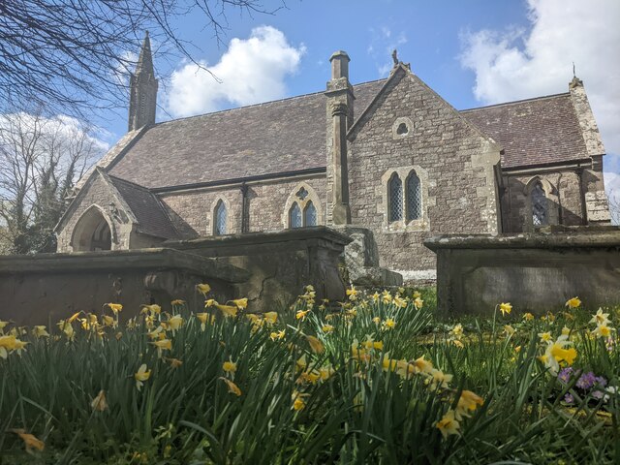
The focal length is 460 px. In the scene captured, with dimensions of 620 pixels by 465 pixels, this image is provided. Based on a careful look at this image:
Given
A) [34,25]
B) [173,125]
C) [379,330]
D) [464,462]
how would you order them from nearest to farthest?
[464,462], [379,330], [34,25], [173,125]

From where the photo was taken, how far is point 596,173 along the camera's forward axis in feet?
52.3

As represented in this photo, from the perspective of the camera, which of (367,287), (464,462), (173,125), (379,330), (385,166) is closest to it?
(464,462)

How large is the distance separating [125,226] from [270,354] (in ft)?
56.9

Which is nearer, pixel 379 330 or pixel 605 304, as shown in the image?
pixel 379 330

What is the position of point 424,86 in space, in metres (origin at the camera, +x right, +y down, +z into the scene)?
(3.89, -4.94, 15.46)

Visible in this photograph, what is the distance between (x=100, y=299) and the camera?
4465mm

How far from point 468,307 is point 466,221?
9.38 metres

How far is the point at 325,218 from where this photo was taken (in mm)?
18656

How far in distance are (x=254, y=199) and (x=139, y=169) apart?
25.1 feet

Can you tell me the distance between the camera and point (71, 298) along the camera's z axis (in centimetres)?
456

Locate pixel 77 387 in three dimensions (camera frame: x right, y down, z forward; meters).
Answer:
(-0.88, 0.59, 1.73)

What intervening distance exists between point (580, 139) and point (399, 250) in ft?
27.9

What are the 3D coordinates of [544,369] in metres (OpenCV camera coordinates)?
(0.92, 0.53, 1.78)

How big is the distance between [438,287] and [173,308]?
3303 millimetres

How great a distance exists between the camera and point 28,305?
4.64 meters

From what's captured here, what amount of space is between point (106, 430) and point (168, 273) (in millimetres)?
2799

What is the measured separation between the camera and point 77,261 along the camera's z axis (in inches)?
177

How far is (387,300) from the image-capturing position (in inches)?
169

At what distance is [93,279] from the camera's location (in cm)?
454

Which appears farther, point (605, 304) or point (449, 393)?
point (605, 304)

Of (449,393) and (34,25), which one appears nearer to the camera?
(449,393)

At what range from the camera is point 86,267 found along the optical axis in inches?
176
